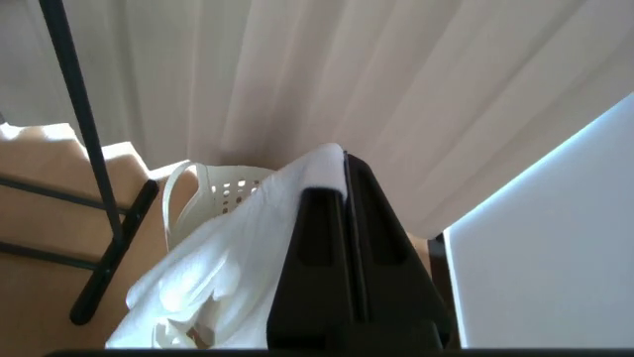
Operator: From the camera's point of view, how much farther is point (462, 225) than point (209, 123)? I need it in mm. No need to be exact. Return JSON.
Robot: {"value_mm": 180}
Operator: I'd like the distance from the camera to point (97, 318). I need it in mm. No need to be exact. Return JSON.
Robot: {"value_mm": 722}
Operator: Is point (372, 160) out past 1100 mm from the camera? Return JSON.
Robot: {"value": false}
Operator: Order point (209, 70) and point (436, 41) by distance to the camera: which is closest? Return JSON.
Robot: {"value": "point (436, 41)"}
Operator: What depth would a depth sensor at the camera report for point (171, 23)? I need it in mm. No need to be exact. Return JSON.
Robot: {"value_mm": 657}
